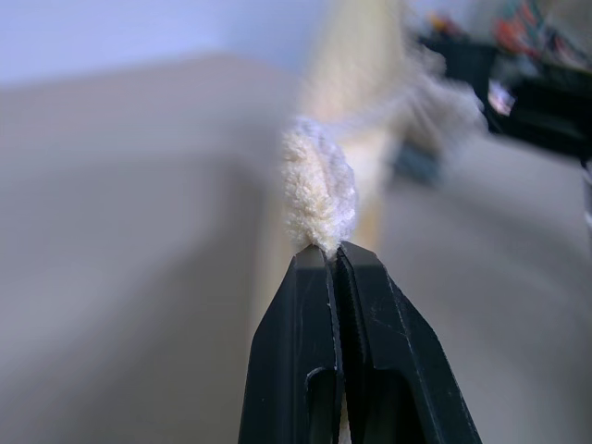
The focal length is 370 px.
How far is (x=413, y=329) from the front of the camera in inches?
2.54

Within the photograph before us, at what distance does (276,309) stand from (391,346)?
22mm

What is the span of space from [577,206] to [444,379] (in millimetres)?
573

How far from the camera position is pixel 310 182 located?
0.320 feet

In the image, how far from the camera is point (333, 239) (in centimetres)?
9.2

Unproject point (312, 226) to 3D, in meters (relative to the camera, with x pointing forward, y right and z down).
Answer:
(0.092, 0.004, 0.000)

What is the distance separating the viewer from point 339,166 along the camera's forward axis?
0.106m

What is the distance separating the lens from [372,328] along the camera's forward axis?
0.207 feet

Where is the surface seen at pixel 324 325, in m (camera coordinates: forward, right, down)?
(0.064, 0.005, 0.018)

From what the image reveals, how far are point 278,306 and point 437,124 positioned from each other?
1.427 feet

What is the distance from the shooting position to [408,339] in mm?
62

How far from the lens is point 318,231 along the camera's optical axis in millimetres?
91

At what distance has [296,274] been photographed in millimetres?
76

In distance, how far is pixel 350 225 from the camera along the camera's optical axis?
9.8cm

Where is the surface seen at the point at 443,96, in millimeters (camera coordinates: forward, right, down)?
(462, 191, -165)
